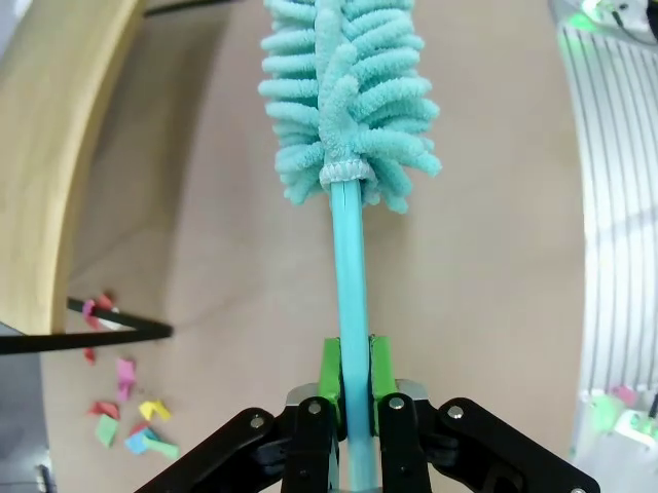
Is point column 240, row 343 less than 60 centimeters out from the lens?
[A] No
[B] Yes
B
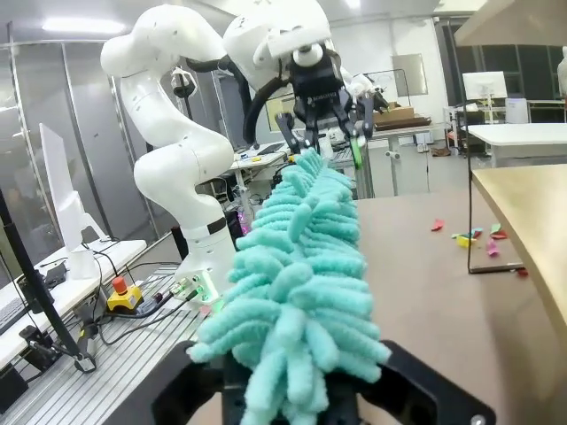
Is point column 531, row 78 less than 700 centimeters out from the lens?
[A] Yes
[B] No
A
